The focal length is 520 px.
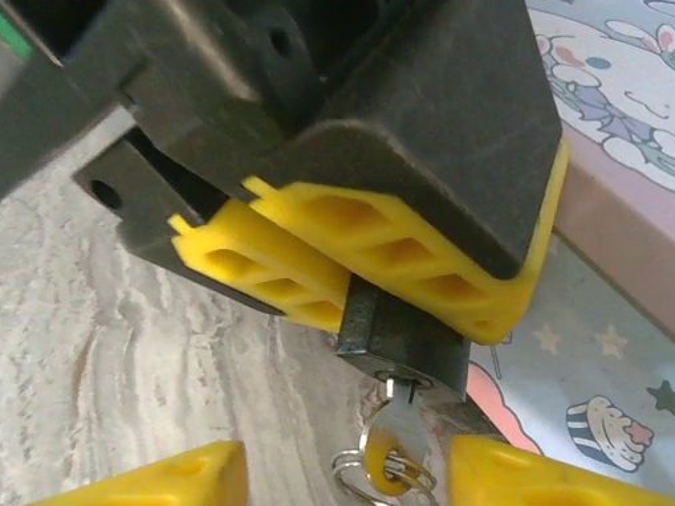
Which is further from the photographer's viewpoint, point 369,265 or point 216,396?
point 216,396

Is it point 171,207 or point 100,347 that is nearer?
point 171,207

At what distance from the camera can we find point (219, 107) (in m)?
0.06

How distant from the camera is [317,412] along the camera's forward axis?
14.8 centimetres

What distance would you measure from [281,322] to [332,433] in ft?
0.13

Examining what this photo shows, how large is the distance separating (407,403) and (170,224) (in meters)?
0.06

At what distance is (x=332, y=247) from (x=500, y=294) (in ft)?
0.10

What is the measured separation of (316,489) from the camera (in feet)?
0.45

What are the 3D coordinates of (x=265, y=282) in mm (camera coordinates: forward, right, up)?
(106, -15, -6)

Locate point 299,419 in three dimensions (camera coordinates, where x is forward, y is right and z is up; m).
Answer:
(0.147, -0.011, -0.048)

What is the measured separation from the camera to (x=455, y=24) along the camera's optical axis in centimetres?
6.6

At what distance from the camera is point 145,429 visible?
139 mm

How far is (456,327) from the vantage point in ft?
0.33

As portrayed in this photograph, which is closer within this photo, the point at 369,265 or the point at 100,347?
the point at 369,265

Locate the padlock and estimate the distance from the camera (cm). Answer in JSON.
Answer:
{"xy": [401, 339], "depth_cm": 9.7}

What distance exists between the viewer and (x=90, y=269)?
0.547 ft

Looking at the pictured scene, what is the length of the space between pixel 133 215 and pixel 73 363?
0.253 ft

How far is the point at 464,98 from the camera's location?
0.07 metres
